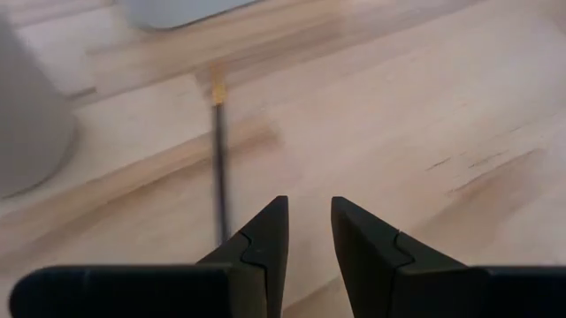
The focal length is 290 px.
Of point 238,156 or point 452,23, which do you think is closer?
point 238,156

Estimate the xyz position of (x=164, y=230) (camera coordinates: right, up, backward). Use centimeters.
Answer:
(-5.6, -3.2, -13.1)

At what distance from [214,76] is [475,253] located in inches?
6.73

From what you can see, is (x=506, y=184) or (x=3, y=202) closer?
(x=3, y=202)

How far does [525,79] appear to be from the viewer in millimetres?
200

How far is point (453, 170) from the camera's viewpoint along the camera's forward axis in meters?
0.162

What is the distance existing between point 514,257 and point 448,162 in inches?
2.26

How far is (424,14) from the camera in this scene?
216 millimetres

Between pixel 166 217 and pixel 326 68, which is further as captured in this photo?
pixel 326 68

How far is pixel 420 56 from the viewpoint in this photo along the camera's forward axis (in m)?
0.197

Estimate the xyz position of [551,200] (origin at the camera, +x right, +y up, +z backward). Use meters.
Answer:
(0.152, -0.022, -0.162)

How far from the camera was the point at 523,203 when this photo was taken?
0.159m

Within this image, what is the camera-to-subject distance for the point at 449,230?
147 mm

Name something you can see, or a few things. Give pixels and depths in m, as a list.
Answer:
- loose paintbrush (219, 163): 0.147 m

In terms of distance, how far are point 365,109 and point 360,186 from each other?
0.164ft

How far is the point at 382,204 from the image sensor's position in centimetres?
14.9

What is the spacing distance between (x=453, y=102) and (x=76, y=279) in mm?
207

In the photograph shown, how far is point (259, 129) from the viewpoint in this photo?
158 millimetres
